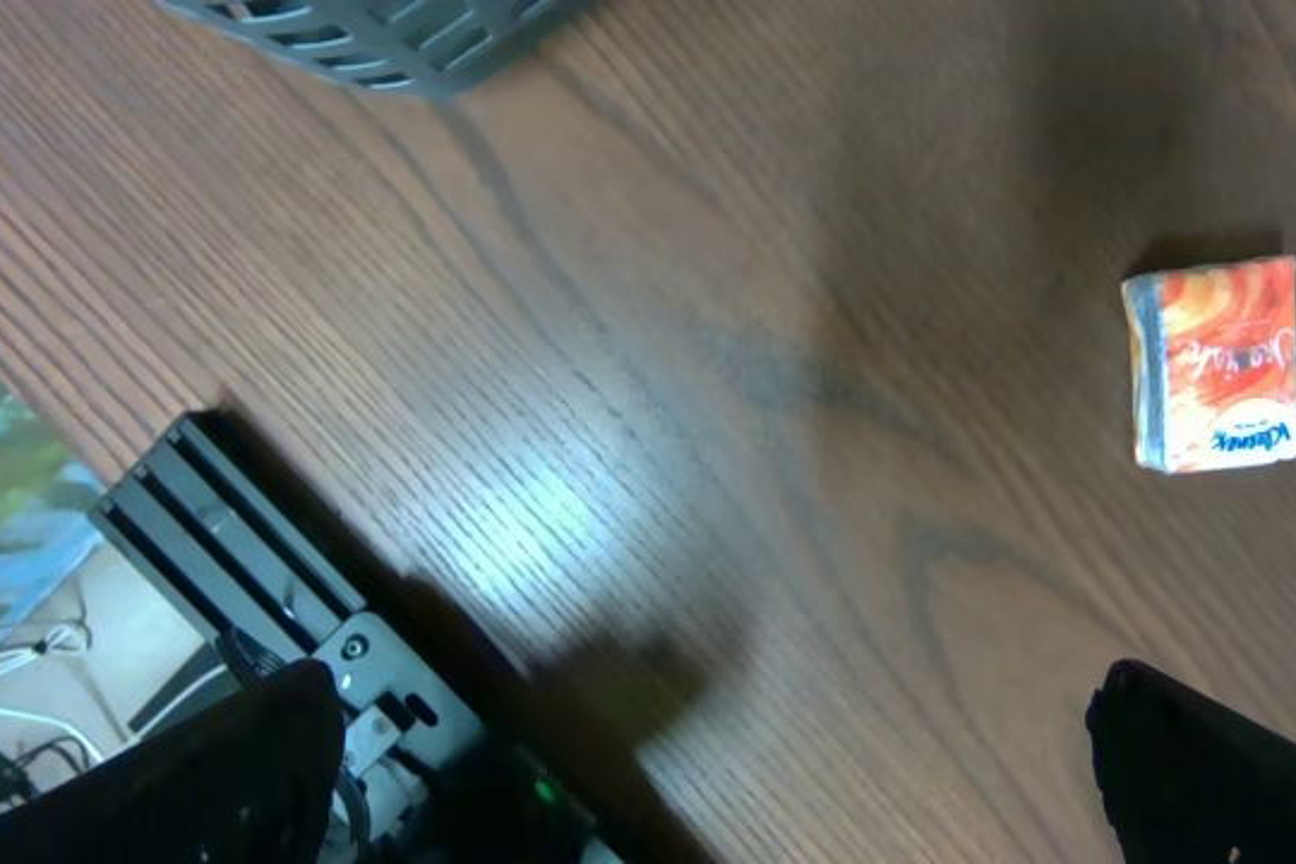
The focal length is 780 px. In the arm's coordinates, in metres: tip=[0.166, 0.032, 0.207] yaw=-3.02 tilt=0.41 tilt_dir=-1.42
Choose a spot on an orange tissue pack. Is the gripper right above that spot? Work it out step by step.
Orange tissue pack: pixel (1213, 315)
Spot straight below the gripper: (712, 490)
Error right in the image ~ 0.175 m
Error up in the image ~ 0.067 m
Image right, in the arm's axes = (cos(yaw), sin(yaw)) = (cos(-3.02), sin(-3.02)) = (-0.993, -0.121)
Image up, in the arm's axes = (-sin(yaw), cos(yaw)) = (0.121, -0.993)
Move = error right * image right + error up * image up = 0.175 * (-0.993, -0.121) + 0.067 * (0.121, -0.993) = (-0.166, -0.088) m
Goal = tip + move = (0.166, 0.032) + (-0.166, -0.088) = (0.000, -0.056) m
Length of the move = sqrt((-0.166)**2 + (-0.088)**2) = 0.188 m
Lined up (within 0.02 m)? 0.188 >= 0.02, so no
